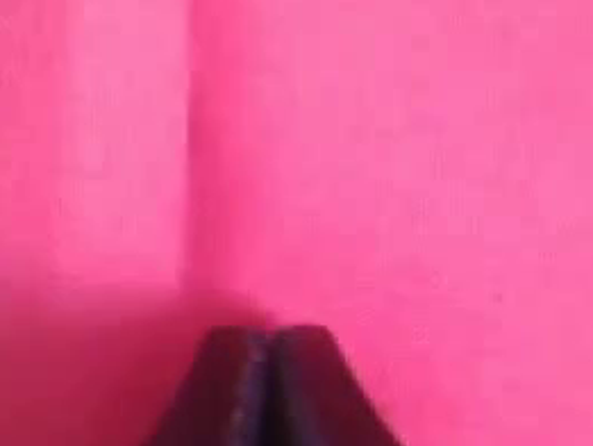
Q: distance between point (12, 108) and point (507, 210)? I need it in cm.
Around 5.7 cm.
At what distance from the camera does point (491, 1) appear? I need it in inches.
Estimated at 5.1 in.
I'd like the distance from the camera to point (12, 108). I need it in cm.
12.4 cm, roughly.
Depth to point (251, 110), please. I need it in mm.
Point (251, 110) sits about 126 mm away.
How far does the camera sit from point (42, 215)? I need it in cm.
Around 12.5 cm.
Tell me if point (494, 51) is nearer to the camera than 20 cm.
Yes
